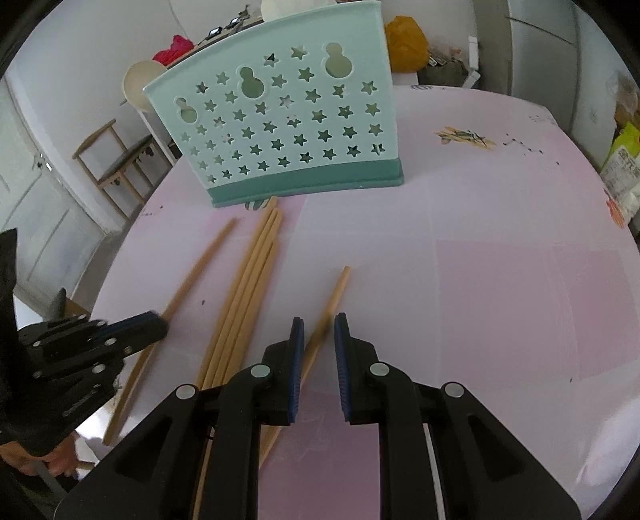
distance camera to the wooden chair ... 108.7 centimeters
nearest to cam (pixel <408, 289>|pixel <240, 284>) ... pixel <408, 289>
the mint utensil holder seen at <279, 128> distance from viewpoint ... 15.7 centimeters
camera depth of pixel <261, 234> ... 18.4 centimeters
